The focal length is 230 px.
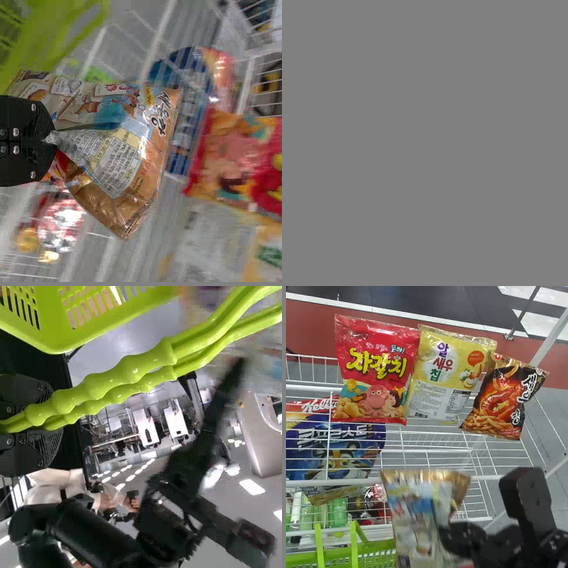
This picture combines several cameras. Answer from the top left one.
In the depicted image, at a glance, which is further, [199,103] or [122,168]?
[199,103]

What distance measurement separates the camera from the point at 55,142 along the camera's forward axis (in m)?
0.17

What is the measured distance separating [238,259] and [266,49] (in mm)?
431

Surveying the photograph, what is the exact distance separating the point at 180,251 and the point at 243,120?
224 mm

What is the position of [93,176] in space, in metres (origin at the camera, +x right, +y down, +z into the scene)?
(-0.034, 0.025, 0.162)

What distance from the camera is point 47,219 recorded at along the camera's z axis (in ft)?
1.87

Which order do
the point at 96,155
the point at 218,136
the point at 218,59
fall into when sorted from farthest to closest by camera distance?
the point at 218,59 → the point at 218,136 → the point at 96,155

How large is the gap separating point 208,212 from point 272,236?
0.286 feet

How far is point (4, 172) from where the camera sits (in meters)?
0.12

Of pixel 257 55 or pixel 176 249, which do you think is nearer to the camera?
pixel 176 249

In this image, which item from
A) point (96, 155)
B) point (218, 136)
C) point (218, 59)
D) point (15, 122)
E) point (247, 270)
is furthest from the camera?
point (218, 59)

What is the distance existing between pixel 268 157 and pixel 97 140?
26.7cm

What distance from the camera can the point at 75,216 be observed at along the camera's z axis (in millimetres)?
610

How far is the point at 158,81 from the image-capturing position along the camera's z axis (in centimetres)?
49.9

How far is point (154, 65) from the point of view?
1.767ft

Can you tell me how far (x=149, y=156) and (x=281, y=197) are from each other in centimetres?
23.6

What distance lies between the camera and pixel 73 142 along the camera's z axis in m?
0.16

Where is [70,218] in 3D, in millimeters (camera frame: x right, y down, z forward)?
(-186, 205, 602)

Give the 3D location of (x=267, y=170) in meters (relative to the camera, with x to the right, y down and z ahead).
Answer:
(0.176, 0.041, 0.326)

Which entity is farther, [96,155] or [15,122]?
[96,155]

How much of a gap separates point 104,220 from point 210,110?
31.8 cm

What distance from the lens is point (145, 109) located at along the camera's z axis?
7.05 inches

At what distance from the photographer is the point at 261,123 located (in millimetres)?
352
